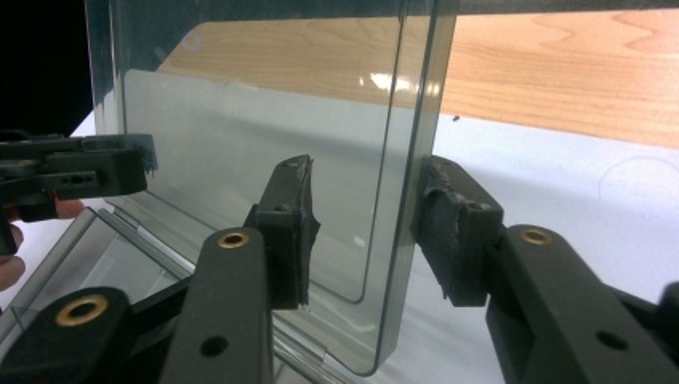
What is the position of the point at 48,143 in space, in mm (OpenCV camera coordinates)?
(-168, -28, 200)

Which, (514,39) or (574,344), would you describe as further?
(514,39)

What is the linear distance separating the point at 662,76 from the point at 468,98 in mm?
86

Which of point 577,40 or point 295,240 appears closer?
point 295,240

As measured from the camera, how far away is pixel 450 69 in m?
0.222

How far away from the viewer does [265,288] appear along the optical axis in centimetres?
6.0

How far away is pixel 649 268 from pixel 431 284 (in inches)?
2.78

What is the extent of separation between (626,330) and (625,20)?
0.682 ft

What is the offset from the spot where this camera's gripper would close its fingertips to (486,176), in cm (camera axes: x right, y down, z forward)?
(5.6, -1.3, 4.0)

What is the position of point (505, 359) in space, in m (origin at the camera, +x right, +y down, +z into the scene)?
(0.035, 0.035, 0.072)

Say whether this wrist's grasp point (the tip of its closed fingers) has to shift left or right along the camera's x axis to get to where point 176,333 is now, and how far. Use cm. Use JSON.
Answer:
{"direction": "left", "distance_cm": 3.2}

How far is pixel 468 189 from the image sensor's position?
0.083 meters

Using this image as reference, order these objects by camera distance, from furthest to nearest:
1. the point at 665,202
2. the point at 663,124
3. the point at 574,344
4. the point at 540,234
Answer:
the point at 663,124
the point at 665,202
the point at 540,234
the point at 574,344

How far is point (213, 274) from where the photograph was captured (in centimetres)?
6.2

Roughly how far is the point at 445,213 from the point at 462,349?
2.73 inches

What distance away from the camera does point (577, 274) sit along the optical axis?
63mm

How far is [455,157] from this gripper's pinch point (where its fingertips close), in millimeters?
73

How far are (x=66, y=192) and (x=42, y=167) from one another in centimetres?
1.6

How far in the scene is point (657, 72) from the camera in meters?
0.165

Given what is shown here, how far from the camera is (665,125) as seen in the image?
15.2 centimetres

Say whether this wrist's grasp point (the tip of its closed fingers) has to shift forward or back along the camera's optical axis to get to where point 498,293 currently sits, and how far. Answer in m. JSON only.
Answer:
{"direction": "back", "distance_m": 0.038}

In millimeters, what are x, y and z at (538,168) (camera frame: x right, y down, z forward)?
(83, -10, 144)

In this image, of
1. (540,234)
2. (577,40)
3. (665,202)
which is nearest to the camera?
(540,234)

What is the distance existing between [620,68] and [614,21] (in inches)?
1.36

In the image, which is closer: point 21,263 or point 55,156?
point 55,156

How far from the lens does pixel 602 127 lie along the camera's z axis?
0.163m

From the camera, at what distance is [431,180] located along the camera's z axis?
0.313 feet
